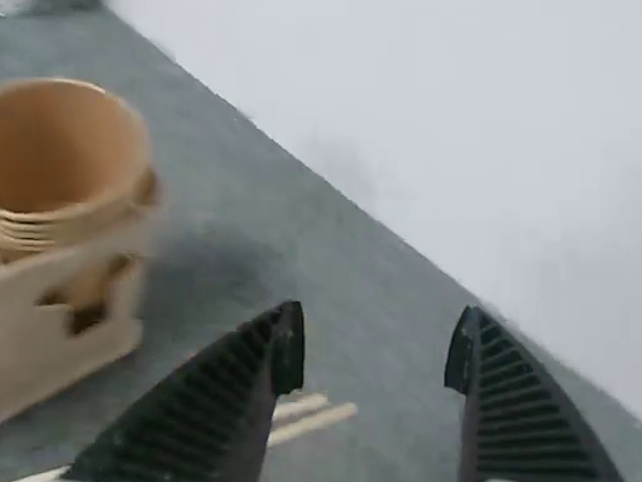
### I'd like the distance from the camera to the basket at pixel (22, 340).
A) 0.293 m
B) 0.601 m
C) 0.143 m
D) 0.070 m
A)

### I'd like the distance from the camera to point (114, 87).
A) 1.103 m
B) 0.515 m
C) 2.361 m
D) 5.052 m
B)

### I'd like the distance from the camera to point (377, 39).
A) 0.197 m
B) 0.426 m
B)

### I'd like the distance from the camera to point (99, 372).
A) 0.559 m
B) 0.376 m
B)

